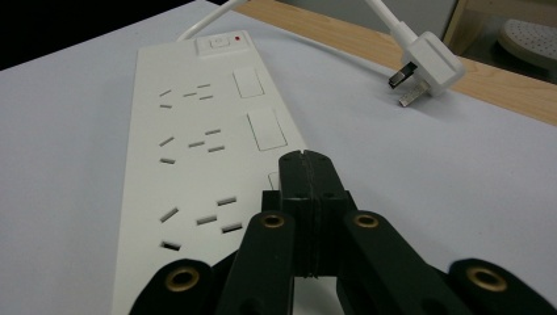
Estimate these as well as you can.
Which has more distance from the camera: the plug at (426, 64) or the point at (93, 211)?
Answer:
plug at (426, 64)
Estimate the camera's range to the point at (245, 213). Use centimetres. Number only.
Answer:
11.1
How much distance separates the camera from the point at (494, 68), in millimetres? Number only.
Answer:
256
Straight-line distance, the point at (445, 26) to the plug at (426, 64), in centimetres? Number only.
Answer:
114.9
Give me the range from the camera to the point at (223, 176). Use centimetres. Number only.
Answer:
12.4
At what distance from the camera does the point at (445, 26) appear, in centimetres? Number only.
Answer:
107.7
